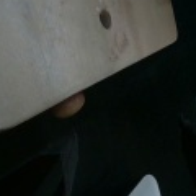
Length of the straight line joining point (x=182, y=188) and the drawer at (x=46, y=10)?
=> 31.4 cm
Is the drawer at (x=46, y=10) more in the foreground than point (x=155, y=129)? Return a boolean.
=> true
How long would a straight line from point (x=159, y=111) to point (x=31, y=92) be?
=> 26.6 cm
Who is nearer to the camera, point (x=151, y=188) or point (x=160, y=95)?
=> point (x=151, y=188)
